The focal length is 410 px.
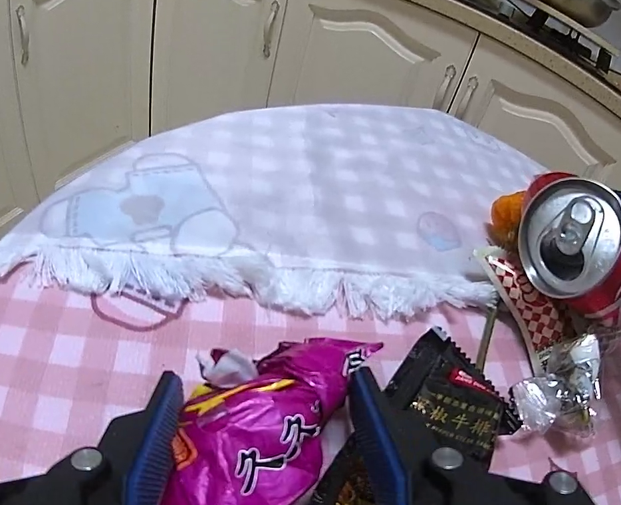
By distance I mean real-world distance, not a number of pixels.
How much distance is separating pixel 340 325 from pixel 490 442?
0.238 feet

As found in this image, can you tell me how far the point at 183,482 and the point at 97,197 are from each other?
14.1cm

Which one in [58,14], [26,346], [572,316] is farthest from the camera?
[58,14]

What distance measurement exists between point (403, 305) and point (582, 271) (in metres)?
0.08

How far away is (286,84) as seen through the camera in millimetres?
904

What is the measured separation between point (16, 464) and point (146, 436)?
58 millimetres

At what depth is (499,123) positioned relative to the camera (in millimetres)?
725

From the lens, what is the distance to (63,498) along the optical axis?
5.5 cm

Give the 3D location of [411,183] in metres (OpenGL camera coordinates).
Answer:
(0.062, 0.042, -0.243)

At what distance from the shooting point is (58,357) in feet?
0.38

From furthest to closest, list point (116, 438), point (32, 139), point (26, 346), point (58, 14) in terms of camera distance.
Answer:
point (32, 139), point (58, 14), point (26, 346), point (116, 438)

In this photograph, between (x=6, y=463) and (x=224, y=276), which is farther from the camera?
(x=224, y=276)

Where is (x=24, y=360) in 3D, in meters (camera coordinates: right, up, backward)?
(-0.097, -0.036, -0.111)

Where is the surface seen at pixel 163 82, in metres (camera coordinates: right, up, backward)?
(-0.411, 0.499, -1.057)

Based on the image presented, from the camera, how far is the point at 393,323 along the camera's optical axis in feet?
0.54

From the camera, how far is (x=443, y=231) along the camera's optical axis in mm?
218

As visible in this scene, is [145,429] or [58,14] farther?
[58,14]

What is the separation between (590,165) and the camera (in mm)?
664

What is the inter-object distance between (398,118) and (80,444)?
0.991ft

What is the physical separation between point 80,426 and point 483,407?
0.13 m

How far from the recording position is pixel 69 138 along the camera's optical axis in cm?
91.4

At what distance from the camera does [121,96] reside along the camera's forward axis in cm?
100.6
